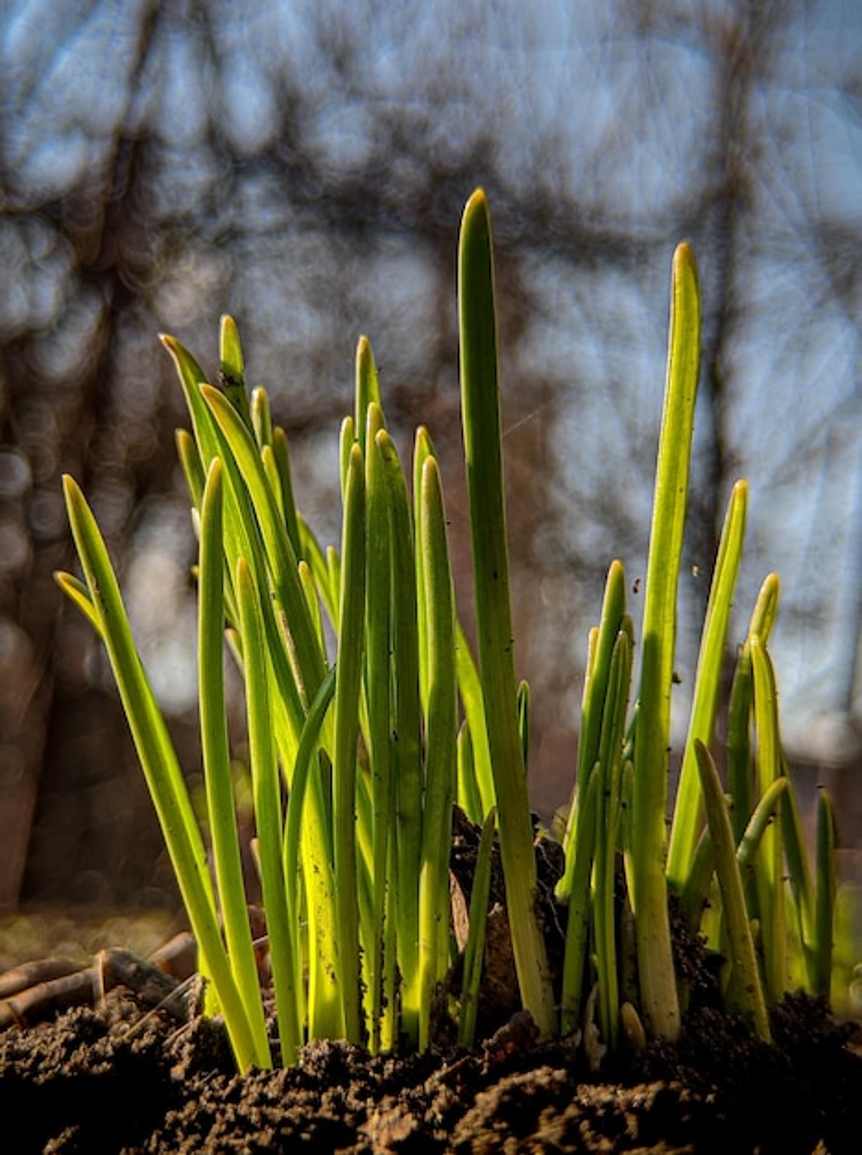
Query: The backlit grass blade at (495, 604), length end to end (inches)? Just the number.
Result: 5.2
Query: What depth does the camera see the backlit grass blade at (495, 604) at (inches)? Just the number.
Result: 9.6
